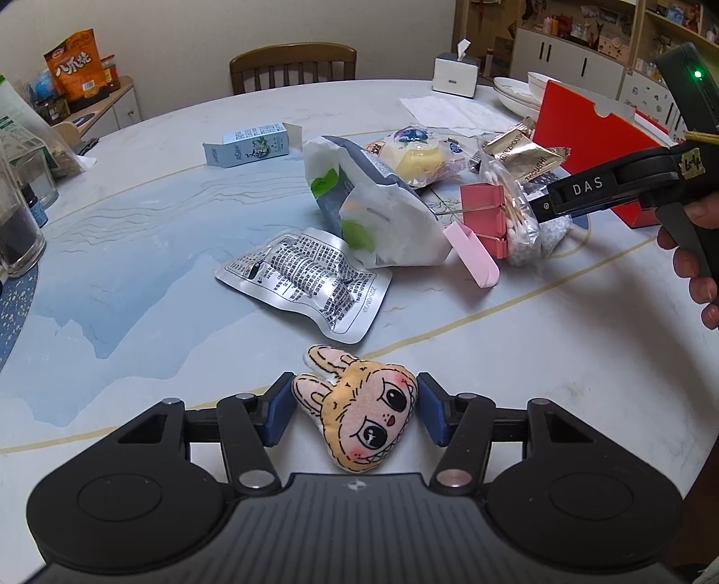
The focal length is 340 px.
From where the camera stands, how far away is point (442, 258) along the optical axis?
8.13 inches

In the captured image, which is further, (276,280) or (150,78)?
(150,78)

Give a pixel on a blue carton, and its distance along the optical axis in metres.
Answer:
[250, 146], 0.318 metres

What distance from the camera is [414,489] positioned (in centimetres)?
5.6

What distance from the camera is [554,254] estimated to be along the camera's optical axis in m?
0.246

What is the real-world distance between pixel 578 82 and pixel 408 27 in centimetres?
142.1

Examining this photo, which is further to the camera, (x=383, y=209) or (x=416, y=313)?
(x=416, y=313)

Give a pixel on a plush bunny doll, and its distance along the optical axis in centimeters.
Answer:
(364, 418), 12.7 centimeters

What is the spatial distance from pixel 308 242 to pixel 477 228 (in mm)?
118

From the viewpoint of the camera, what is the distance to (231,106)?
48.7cm

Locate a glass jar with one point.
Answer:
(17, 234)

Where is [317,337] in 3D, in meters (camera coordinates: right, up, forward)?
(-0.022, -0.021, 0.190)

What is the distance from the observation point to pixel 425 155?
0.874ft

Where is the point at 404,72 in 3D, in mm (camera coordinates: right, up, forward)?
(204, 954, 1173)

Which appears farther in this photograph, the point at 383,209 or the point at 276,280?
the point at 276,280

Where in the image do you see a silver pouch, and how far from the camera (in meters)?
[310, 279], 0.197 meters

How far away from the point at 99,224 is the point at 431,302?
33.0 cm

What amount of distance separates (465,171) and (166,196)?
31.4 centimetres

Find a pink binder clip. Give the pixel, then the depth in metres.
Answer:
(483, 210), 0.216 metres

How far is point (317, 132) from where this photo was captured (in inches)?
15.32

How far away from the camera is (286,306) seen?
0.627ft

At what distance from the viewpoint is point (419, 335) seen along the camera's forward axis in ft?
0.630
